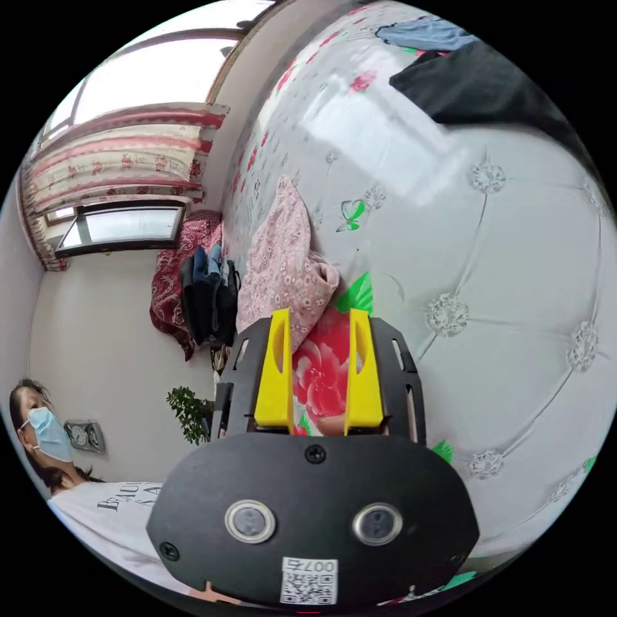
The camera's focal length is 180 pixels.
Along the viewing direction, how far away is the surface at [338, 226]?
~21.9 centimeters
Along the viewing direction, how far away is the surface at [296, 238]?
~28.7 centimeters
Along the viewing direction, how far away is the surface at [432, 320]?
~12.7 centimeters
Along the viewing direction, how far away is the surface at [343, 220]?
~21.0 centimeters
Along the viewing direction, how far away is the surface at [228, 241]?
~102.9 centimeters
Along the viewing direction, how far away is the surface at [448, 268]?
~11.3 centimeters
